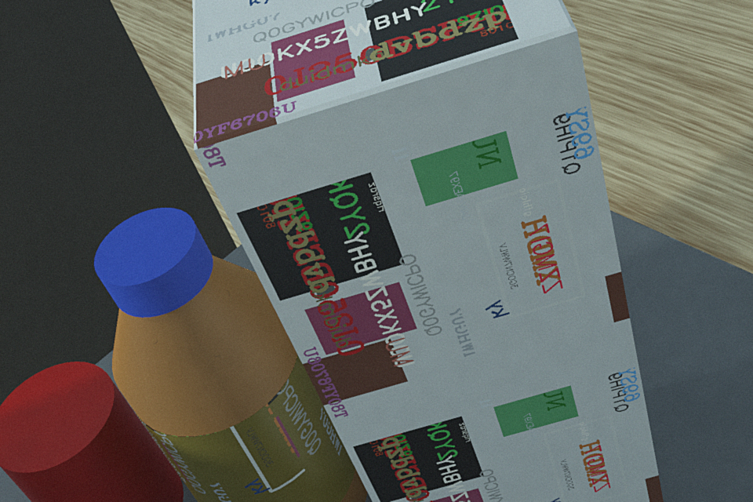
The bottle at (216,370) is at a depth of 312 mm.
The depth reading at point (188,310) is 309 mm.
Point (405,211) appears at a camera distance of 220 mm.
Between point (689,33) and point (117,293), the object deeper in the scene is point (689,33).
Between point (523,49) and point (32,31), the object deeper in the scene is point (32,31).
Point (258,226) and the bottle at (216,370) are 104 mm apart.
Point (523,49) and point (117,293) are 150 mm apart.
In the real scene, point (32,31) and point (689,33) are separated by 1042 mm, point to point.
